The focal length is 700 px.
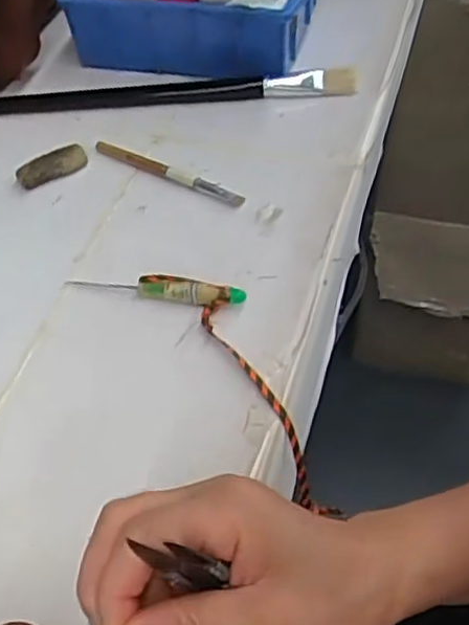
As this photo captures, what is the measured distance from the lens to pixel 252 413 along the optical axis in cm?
38.8

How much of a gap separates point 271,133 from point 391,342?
2.470 feet

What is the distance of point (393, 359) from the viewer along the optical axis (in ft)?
4.229

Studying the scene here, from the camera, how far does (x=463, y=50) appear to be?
2.637 ft

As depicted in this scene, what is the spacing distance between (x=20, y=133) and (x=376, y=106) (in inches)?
11.17

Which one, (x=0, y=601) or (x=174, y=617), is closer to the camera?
(x=174, y=617)

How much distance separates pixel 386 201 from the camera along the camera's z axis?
1.001 m

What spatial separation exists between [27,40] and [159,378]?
37.0 centimetres

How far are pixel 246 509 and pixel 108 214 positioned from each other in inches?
11.63

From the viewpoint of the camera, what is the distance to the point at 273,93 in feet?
1.907

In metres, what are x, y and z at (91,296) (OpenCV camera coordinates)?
(-0.091, -0.010, 0.451)

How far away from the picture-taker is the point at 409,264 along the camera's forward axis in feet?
3.513

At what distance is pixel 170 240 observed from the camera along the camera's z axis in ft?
1.539

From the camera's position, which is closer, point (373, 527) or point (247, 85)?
point (373, 527)

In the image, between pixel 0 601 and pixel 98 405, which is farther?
pixel 98 405

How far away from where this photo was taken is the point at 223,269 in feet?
1.500

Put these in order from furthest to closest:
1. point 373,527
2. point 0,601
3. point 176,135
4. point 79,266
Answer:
point 176,135 → point 79,266 → point 0,601 → point 373,527

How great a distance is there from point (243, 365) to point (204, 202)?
145 millimetres

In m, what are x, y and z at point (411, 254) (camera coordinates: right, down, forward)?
(0.265, -0.085, 1.059)

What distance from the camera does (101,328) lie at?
1.420 feet

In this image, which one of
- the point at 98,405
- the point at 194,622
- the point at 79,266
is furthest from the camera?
the point at 79,266

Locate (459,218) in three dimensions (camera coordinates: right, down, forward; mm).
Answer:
(320, -133, 1013)

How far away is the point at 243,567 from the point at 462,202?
2.752 feet
